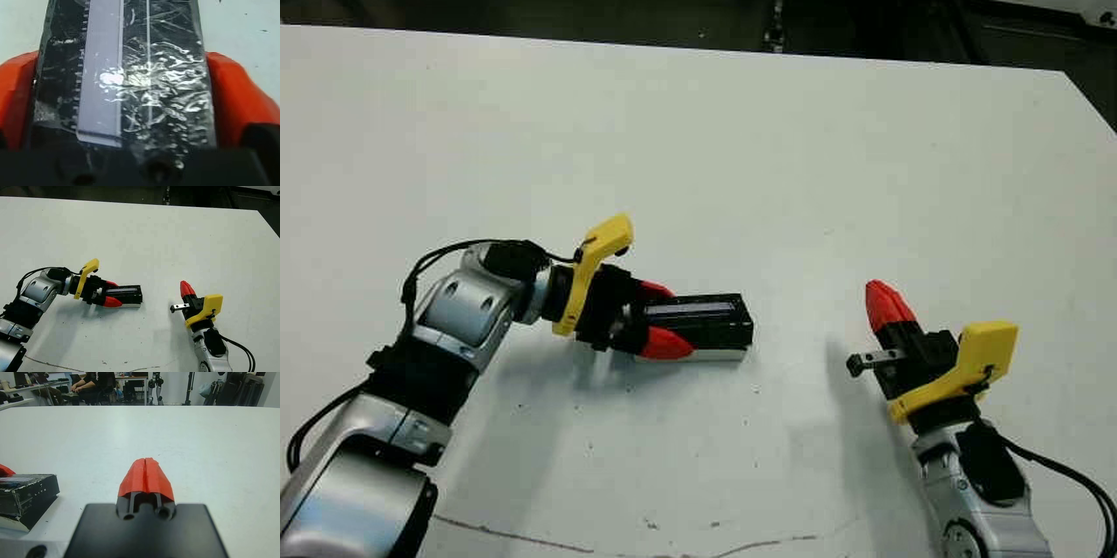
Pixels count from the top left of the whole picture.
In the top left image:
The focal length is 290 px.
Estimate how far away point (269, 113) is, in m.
0.085
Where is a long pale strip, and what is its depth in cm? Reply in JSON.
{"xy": [102, 27], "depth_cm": 11.3}
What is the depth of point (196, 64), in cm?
10.2
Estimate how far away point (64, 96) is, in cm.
10.2
